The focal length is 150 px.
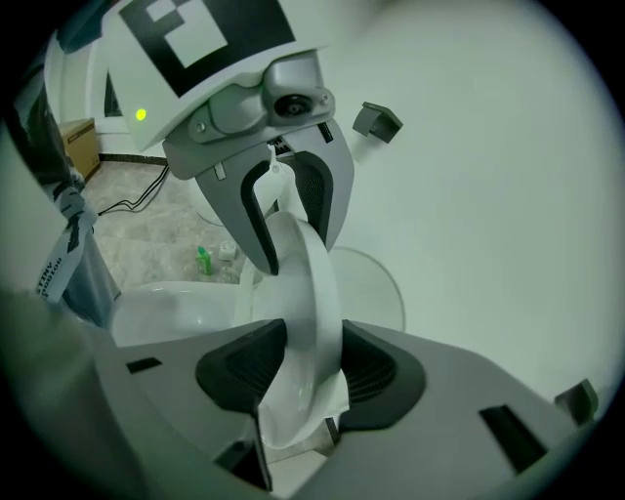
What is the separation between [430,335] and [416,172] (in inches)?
20.35

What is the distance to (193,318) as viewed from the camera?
0.394 meters

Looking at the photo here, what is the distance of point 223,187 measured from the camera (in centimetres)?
8.1

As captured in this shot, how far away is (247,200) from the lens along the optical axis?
9.6 cm

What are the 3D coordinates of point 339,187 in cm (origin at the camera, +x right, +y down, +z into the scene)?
(2.1, -4.8, 11.2)

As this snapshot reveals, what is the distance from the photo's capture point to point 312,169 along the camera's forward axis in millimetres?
118

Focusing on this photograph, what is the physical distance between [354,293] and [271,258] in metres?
0.145

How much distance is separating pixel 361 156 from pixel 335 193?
67.1 cm

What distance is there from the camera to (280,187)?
0.947 meters

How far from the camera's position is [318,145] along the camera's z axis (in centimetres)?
9.0

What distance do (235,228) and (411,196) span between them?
1.732ft

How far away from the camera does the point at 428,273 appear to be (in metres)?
0.363

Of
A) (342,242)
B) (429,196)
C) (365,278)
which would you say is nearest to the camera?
(365,278)

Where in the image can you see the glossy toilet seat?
[310, 273]

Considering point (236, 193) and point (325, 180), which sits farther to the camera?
point (325, 180)

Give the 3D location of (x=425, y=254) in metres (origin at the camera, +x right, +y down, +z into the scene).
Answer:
(0.337, 0.019, 0.378)

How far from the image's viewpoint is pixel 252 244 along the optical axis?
111 mm

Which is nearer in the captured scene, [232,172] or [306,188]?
[232,172]
